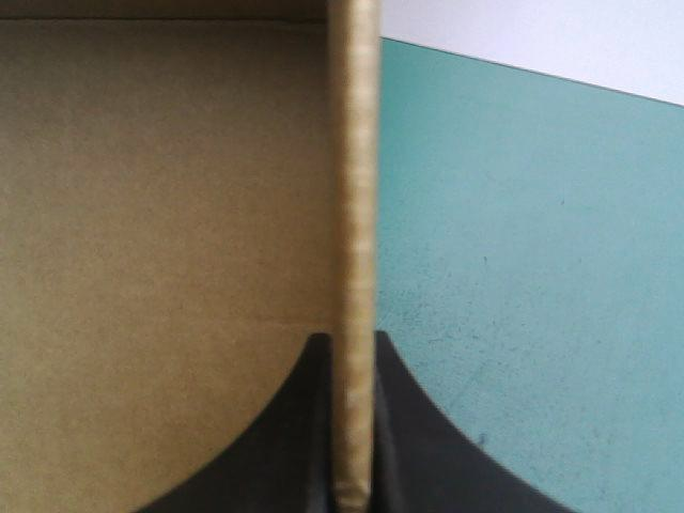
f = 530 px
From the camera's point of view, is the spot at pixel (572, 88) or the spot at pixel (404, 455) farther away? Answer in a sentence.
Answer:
It's the spot at pixel (572, 88).
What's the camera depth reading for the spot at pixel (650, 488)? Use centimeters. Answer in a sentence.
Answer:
That's 36.8cm.
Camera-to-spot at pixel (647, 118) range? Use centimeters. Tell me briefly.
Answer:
50.1cm, roughly.
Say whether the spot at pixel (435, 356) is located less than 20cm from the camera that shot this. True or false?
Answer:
False
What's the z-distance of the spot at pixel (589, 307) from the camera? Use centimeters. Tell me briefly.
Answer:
Close to 42.7cm.
